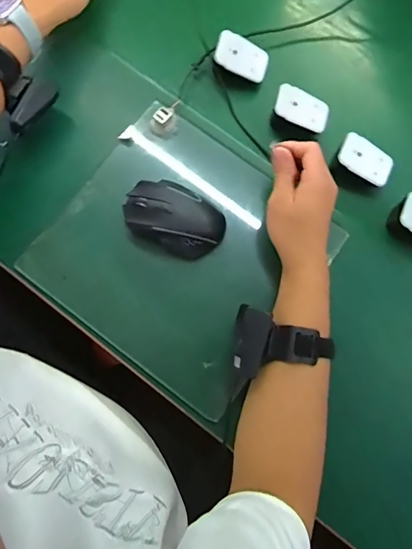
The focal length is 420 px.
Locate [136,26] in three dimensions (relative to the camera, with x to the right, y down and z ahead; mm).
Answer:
(-150, -536, 904)

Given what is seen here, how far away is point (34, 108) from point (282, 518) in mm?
494

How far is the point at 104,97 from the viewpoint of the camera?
57.3 cm

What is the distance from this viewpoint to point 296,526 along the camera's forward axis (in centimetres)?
35.4

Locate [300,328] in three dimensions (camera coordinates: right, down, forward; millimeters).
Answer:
(94, 54, 417)

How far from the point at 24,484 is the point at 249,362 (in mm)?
227

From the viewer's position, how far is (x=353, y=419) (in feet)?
3.032

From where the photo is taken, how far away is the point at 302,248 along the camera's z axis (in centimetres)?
42.7

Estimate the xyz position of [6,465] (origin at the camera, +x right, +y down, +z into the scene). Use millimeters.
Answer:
(-170, 163, 357)

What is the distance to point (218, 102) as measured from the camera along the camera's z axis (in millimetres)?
561

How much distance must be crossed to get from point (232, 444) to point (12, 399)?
0.757 ft

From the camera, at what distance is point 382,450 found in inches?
30.45

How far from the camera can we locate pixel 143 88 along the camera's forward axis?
0.570 meters

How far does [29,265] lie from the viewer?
503 millimetres

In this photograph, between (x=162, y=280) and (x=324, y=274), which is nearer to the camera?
(x=324, y=274)

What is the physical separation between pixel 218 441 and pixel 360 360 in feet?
2.325

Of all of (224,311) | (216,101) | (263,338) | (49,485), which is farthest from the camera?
(216,101)

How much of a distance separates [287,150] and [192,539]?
1.214 ft

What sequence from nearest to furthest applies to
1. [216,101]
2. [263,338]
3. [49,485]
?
[49,485] < [263,338] < [216,101]

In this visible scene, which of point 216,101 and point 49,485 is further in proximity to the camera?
point 216,101

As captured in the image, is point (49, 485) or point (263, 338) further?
point (263, 338)

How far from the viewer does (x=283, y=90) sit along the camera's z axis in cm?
50.5

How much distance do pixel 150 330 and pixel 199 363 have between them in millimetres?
70
